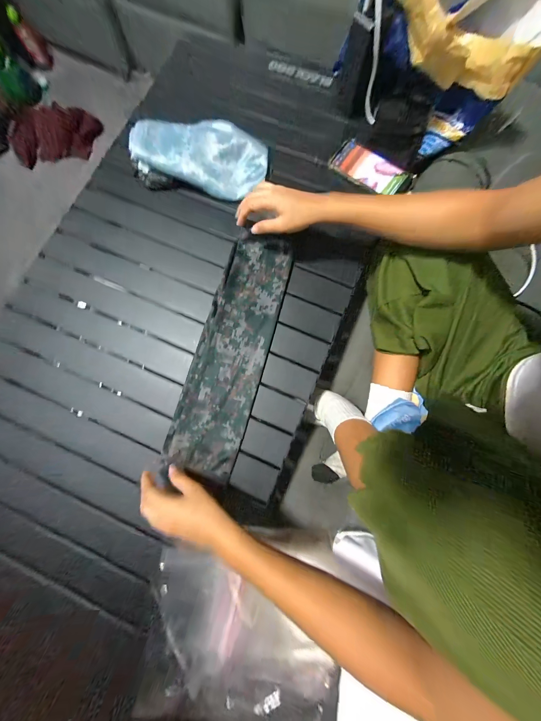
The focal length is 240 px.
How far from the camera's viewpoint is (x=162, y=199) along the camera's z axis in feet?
1.642

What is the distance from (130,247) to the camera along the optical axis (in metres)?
0.481

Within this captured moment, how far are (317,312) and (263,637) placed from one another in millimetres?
521

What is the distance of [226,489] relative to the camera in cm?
37.9

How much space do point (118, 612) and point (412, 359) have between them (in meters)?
0.635

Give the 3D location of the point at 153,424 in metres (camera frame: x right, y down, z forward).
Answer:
(-0.204, 0.112, 0.420)

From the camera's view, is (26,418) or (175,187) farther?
(175,187)

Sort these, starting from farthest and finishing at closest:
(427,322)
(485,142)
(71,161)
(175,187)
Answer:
(71,161) → (485,142) → (175,187) → (427,322)

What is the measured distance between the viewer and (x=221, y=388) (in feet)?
1.383

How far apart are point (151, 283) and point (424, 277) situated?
1.551ft

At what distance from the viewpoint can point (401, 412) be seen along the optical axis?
41.6 centimetres

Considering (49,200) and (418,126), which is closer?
(418,126)

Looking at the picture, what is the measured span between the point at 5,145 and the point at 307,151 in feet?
4.513

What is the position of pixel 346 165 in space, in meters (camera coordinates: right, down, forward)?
(0.153, -0.392, 0.484)

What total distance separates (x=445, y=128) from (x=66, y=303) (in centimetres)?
85.6

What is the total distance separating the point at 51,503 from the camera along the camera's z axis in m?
0.396

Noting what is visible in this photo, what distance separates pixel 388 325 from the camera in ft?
1.395

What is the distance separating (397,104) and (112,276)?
26.67 inches

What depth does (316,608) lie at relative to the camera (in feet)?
0.794

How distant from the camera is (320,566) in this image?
35.9 centimetres

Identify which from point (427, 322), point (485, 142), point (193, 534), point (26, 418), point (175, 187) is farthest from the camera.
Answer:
point (485, 142)

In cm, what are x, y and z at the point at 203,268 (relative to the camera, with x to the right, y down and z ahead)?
(-13.0, -17.7, 46.7)
